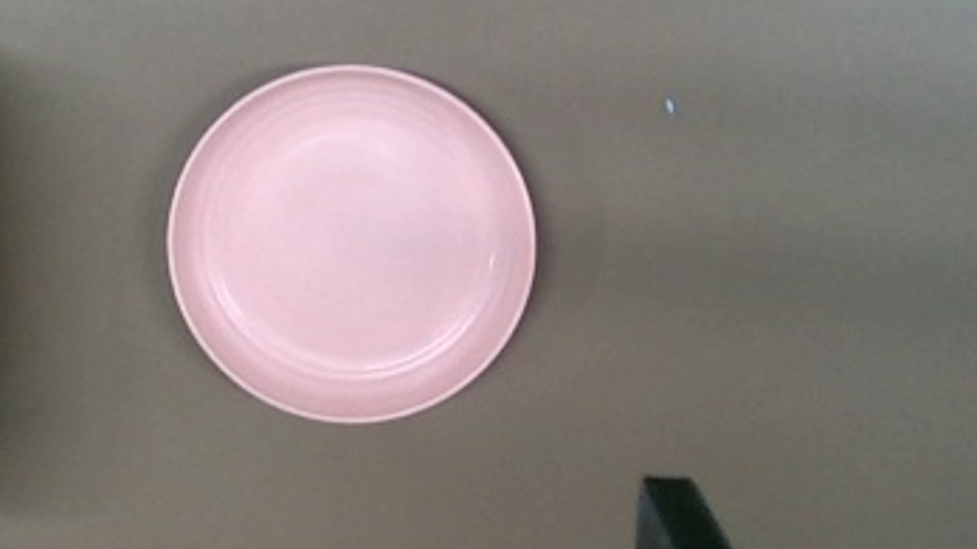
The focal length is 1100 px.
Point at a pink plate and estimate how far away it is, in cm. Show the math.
Position in the image: (350, 209)
Edges: (170, 243), (533, 243)
Apparent size = 533 - 170 = 363 px
Physical size ~ 20.0 cm
Distance = focal length * physical size / apparent size = 1100 * 20.0 / 363 = 60.6 cm
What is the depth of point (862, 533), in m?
0.629
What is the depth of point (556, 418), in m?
0.624
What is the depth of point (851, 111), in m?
0.595
